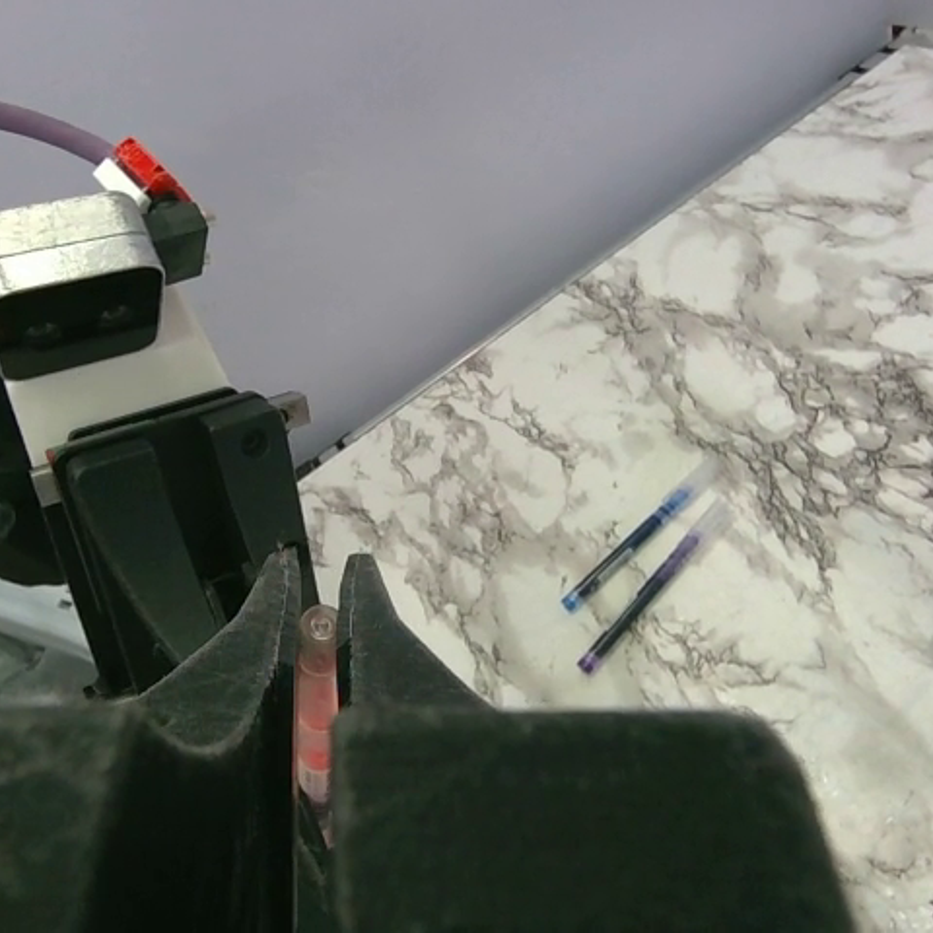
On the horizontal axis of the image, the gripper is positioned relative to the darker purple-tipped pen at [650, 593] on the left.
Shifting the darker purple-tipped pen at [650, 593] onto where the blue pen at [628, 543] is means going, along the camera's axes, 0.4 centimeters to the left, 3.0 centimeters up and 2.7 centimeters forward.
